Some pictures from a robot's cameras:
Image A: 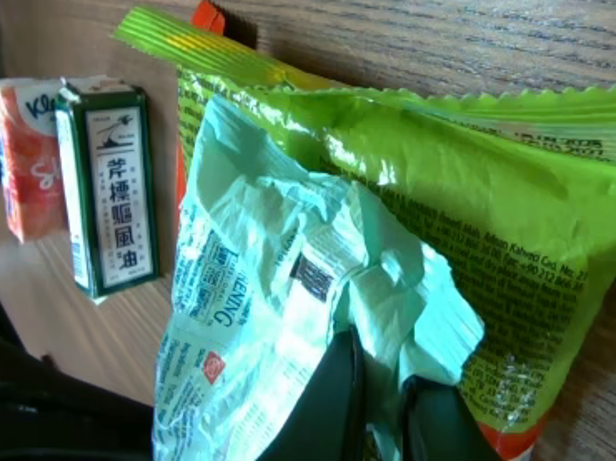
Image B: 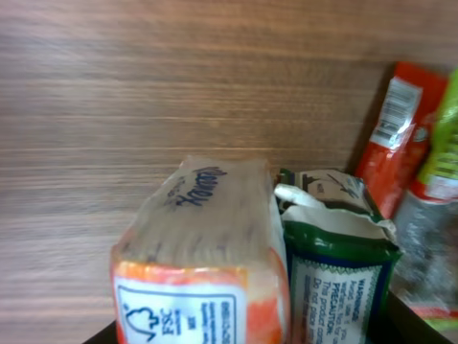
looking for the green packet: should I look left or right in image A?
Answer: Right
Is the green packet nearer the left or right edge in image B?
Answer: Right
